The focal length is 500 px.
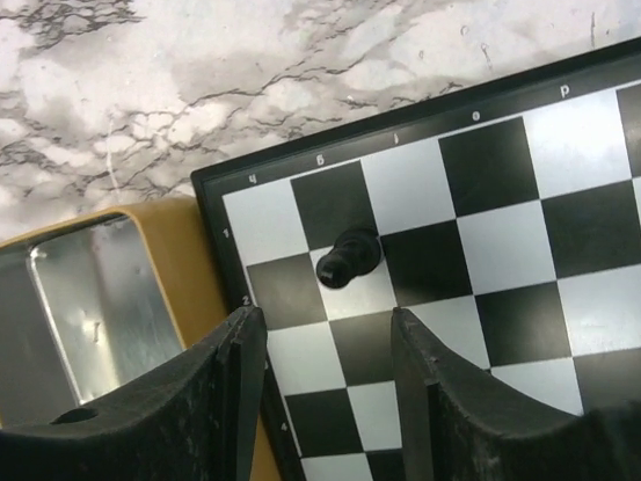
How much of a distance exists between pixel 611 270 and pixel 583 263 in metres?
0.010

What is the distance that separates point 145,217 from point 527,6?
170 millimetres

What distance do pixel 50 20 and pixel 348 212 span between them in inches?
7.13

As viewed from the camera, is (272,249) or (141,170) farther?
(141,170)

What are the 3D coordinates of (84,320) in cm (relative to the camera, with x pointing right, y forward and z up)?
(-12.9, 27.9, -4.4)

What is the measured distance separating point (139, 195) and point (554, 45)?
20.0 centimetres

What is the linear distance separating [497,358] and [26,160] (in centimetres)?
25.8

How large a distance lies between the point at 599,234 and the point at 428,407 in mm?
136

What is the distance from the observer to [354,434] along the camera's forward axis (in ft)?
0.742

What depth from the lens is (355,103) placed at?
0.217m

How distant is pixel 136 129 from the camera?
25.2cm

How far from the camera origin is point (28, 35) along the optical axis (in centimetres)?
26.2

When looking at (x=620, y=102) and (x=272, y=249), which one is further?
(x=272, y=249)

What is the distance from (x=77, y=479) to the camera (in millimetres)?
50

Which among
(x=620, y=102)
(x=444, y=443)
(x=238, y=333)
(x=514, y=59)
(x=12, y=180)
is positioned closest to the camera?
(x=444, y=443)

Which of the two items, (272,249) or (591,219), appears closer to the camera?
(591,219)

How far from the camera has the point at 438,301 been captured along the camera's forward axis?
20.3 cm

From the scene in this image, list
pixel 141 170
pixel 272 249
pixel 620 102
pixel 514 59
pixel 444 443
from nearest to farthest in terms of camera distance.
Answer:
pixel 444 443, pixel 620 102, pixel 514 59, pixel 272 249, pixel 141 170

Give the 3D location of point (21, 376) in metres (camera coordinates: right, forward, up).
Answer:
(-0.153, 0.261, -0.070)

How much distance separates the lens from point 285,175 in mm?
214

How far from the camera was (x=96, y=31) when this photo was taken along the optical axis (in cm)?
24.9

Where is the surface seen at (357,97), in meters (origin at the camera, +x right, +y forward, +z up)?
(0.016, 0.216, 0.061)

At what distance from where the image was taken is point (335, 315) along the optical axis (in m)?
0.219
